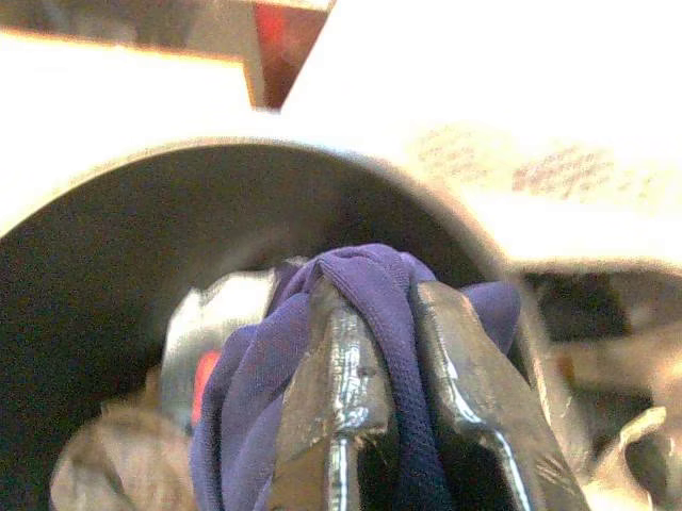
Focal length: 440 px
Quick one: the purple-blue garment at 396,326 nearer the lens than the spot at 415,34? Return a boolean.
True

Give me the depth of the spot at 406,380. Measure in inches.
2.5 in from the camera.

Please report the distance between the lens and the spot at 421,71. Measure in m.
It's roughly 0.213 m from the lens.

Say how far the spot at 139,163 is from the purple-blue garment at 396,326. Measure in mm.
Roughly 185 mm.

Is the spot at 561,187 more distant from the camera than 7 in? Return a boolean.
True

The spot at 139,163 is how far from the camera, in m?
The spot at 139,163 sits about 0.209 m away.

